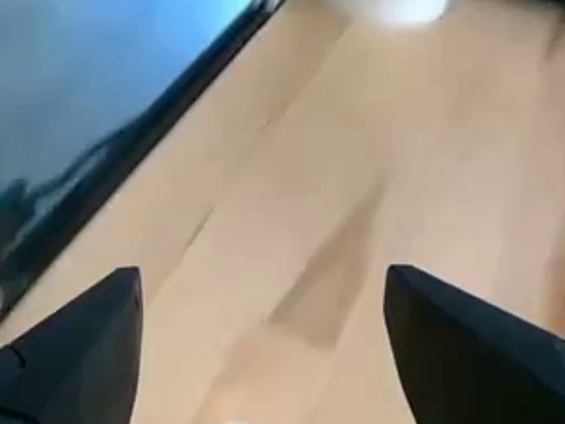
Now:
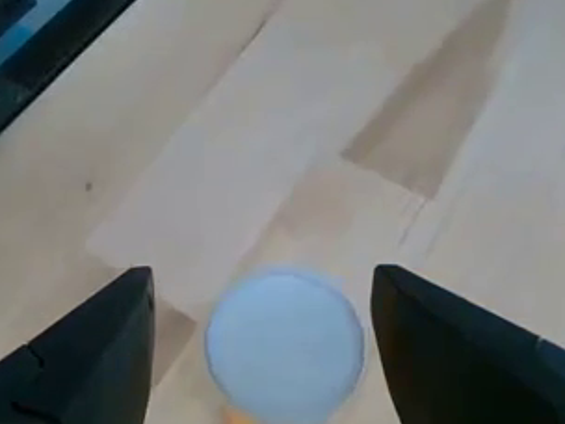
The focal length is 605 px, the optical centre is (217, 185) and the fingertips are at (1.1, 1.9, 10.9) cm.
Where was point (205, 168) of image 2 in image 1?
[166, 338]
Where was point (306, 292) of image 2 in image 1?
out of view
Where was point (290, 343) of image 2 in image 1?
out of view
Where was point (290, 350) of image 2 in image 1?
out of view
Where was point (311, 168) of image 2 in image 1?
[242, 336]
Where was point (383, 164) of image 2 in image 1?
[294, 329]
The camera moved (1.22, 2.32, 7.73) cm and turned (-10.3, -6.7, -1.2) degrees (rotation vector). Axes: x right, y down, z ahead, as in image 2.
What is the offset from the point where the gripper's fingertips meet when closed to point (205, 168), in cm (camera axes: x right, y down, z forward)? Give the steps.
In image 1: (166, 338)
Lens distortion: small
Corrected for the turn = (166, 338) rotated by (10.3, 6.7, 1.2) degrees = (236, 225)
Disparity in y = 225 - 168 = 57 px
Pixels from centre = 225 - 185 = 40 px
Depth = (focal length * move down - pixels from centre * move ahead) / disparity = (605 * 2.32 - 40 * 7.73) / 57 = (1403.6 - 309.2) / 57 = 1094.4 / 57 = 19.2 cm
Right of the camera = (x - centre x) * depth / focal length = (205 - 217) * 19.2 / 605 = -0.4 cm
Down from the camera = (y - centre y) * depth / focal length = (168 - 185) * 19.2 / 605 = -0.5 cm
Offset = (right, down, depth) - fingertips = (-0.4, -0.5, 19.2) - (1.1, 1.9, 10.9) = (-1.5, -2.4, 8.3) cm
If I closed now, would that point be between the fingertips? no
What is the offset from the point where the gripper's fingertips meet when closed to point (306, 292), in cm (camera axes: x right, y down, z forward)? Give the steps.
In image 1: out of view, so can't triangulate
Depth: about 10.4 cm
Right of the camera = (x - centre x) * depth / focal length = (306 - 217) * 10.4 / 605 = 1.5 cm
Down from the camera = (y - centre y) * depth / focal length = (292 - 185) * 10.4 / 605 = 1.8 cm
Offset = (right, down, depth) - fingertips = (1.5, 1.8, 10.4) - (1.1, 1.9, 10.9) = (0.4, -0.1, -0.5) cm
If I closed now, would that point be between the fingertips? yes
